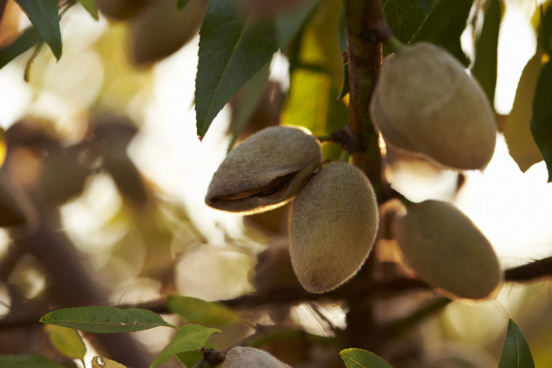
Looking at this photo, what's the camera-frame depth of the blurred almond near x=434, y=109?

About 6.9 inches.

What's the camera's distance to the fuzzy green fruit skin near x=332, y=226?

About 8.4 inches.

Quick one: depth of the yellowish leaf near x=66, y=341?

About 9.5 inches.

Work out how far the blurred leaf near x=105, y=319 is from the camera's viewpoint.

About 8.0 inches.

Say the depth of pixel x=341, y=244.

About 8.3 inches.

